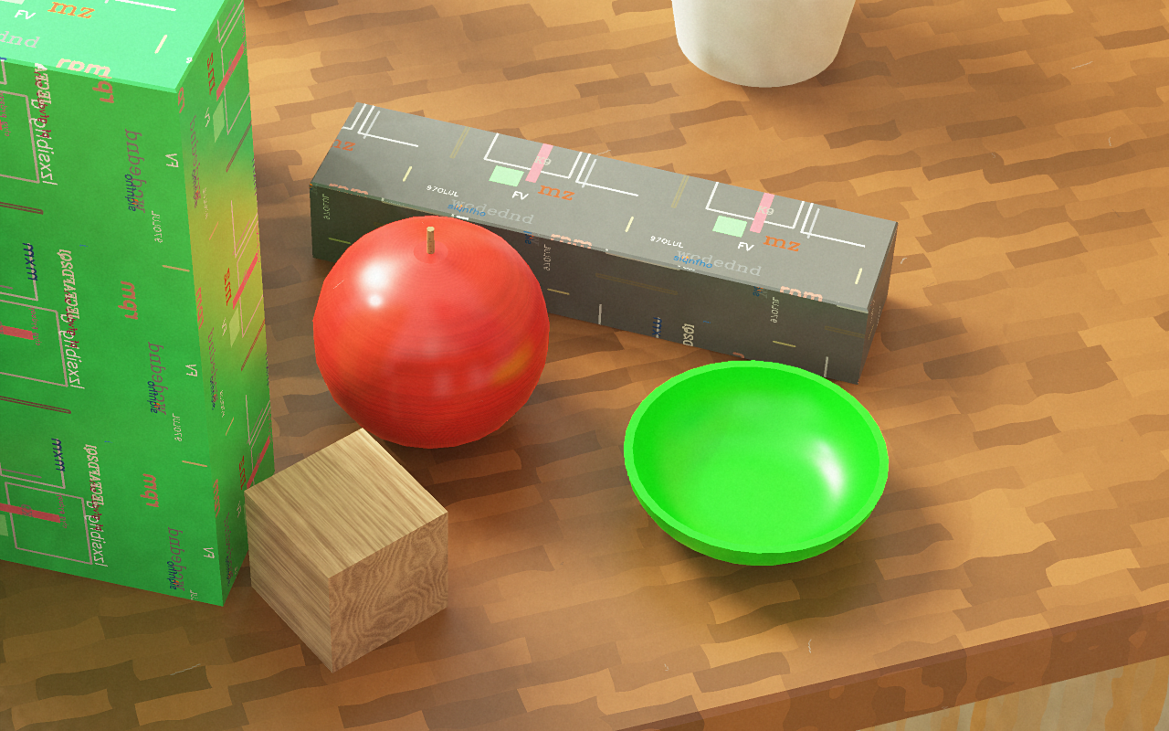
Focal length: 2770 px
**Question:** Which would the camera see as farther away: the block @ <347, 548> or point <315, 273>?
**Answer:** Point <315, 273>

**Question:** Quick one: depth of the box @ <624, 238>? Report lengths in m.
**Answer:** 0.98 m

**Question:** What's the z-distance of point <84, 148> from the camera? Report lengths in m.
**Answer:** 0.78 m

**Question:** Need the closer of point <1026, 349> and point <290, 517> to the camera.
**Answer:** Point <290, 517>

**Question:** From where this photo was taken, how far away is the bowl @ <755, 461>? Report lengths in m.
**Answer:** 0.95 m

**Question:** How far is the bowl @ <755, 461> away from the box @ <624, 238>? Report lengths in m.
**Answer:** 0.09 m

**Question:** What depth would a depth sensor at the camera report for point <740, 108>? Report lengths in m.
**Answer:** 1.10 m

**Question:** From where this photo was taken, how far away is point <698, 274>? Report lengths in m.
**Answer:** 0.97 m

